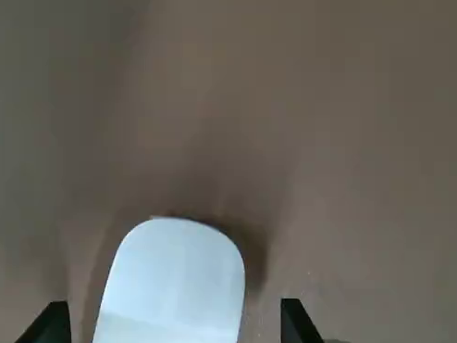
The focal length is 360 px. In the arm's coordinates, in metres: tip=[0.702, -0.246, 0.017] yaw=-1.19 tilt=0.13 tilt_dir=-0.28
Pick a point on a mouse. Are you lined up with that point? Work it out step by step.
Mouse: at (169, 316)
Where the gripper would land: (178, 303)
Offset right in the picture ≈ -0.004 m
Offset up in the picture ≈ -0.004 m
Picture right, in the arm's axes = (cos(yaw), sin(yaw)) = (cos(-1.19), sin(-1.19)) = (0.372, -0.928)
Picture up, in the arm's axes = (-sin(yaw), cos(yaw)) = (0.928, 0.372)
Move = offset right × picture right + offset up × picture up = -0.004 × (0.372, -0.928) + (-0.004) × (0.928, 0.372) = (-0.005, 0.002) m
New position = tip + move = (0.702, -0.246) + (-0.005, 0.002) = (0.697, -0.244) m
Length of the move = √((-0.005)² + 0.002²) = 0.005 m
Lined up (within 0.02 m)? 0.005 < 0.02, so yes
